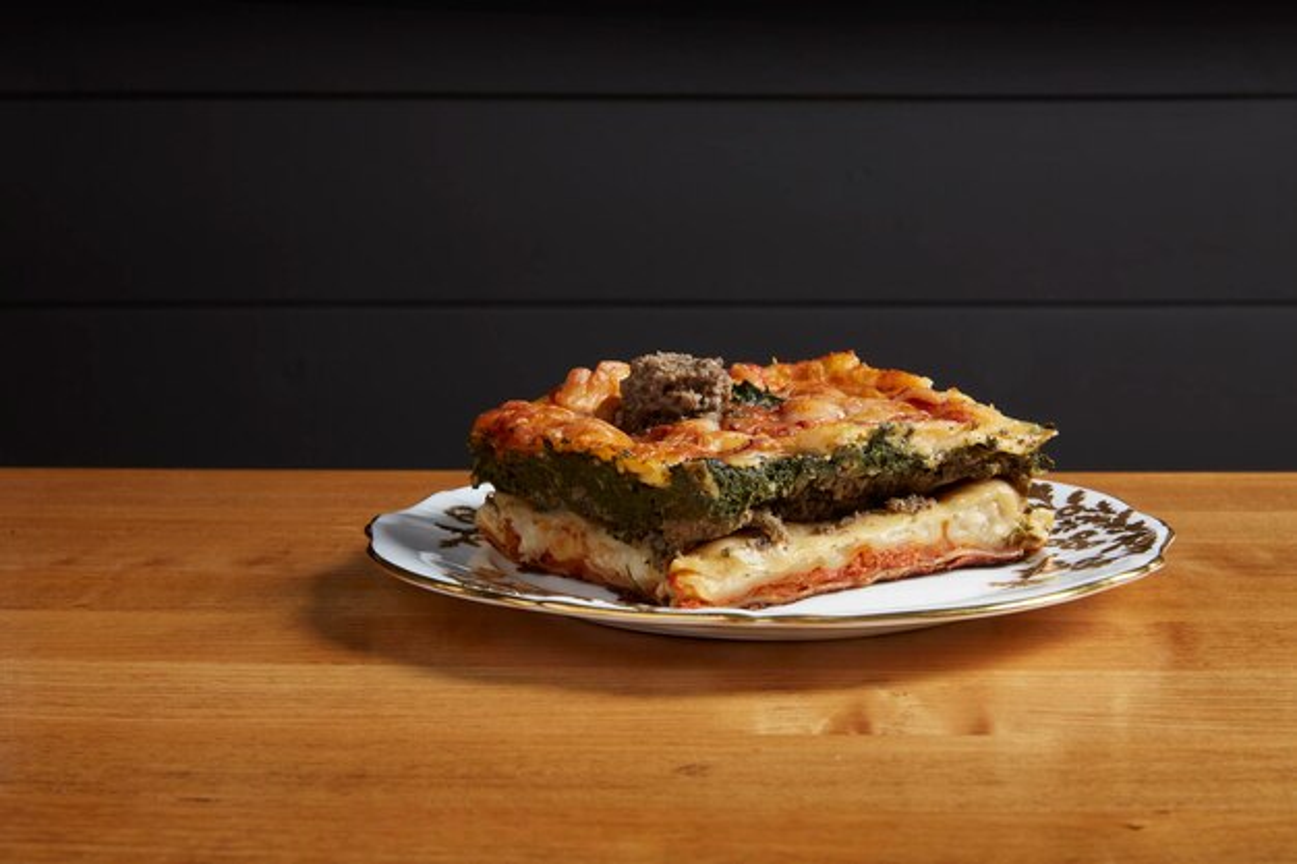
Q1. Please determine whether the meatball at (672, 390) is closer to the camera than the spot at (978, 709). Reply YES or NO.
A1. NO

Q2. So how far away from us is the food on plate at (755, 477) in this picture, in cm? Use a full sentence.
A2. Relative to the camera, the food on plate at (755, 477) sits at a depth of 62.9 cm.

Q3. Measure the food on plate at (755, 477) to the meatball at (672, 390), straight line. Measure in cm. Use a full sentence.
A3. The actual distance between the food on plate at (755, 477) and the meatball at (672, 390) is close to 5.6 cm.

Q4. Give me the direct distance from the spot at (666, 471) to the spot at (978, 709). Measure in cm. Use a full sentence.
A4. The Euclidean distance from the spot at (666, 471) to the spot at (978, 709) measures 10.7 cm.

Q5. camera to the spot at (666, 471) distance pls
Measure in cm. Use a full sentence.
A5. Seen from the camera, the spot at (666, 471) lies at a depth of 62.3 cm.

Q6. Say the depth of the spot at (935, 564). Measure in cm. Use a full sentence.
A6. From the lens, the spot at (935, 564) is about 65.9 cm away.

